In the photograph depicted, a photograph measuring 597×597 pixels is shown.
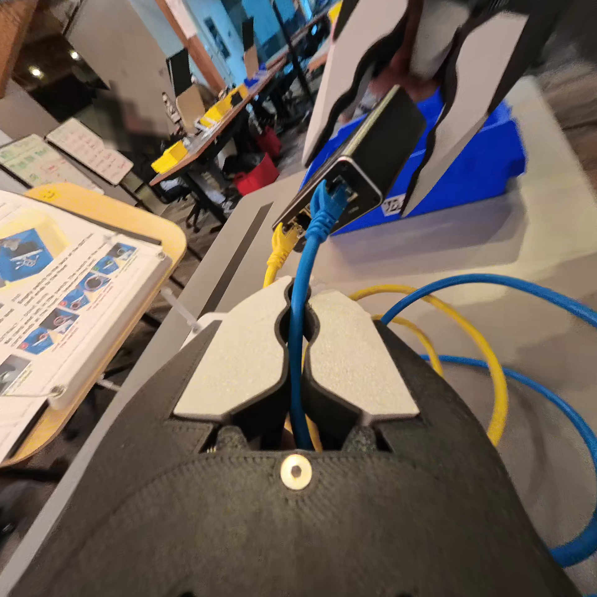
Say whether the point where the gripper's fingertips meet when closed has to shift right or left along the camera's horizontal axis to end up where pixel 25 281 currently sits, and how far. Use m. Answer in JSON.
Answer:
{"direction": "left", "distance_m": 0.336}

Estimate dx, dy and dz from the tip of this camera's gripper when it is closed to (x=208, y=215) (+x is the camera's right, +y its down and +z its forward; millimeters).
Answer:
(-1196, -1094, 3184)

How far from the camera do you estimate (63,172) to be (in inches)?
46.33

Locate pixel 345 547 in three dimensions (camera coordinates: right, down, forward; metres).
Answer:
(0.008, 0.040, 0.040)

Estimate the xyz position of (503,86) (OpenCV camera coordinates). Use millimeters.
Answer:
(108, -112, 132)

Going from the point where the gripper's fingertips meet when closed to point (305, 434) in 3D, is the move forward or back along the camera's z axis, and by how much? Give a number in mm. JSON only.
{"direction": "back", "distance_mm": 48}

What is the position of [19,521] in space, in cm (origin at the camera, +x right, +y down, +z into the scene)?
(-170.1, 136.0, 152.5)

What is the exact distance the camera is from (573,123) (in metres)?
1.250

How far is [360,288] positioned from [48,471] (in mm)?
2115

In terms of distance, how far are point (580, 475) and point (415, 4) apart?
1.063ft

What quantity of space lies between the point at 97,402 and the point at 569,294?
2.469m

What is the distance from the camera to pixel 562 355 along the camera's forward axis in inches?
8.43

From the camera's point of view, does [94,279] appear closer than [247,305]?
No

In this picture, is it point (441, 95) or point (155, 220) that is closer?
point (441, 95)

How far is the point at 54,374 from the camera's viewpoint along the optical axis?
26.8 cm

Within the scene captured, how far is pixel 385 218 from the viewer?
1.358ft

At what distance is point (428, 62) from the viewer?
0.165m

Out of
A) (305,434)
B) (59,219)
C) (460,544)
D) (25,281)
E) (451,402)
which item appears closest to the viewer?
(460,544)

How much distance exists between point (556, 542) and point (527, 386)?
0.101m

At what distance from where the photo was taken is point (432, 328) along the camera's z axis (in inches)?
11.13

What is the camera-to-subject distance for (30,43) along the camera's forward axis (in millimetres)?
4854

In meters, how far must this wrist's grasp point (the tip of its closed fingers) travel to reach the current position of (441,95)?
0.162

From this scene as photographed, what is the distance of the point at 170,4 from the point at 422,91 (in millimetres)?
4878

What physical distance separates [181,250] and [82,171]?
1.358 metres

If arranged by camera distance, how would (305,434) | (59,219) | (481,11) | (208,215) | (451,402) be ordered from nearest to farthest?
(451,402) < (305,434) < (481,11) < (59,219) < (208,215)

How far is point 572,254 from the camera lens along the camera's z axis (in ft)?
0.838
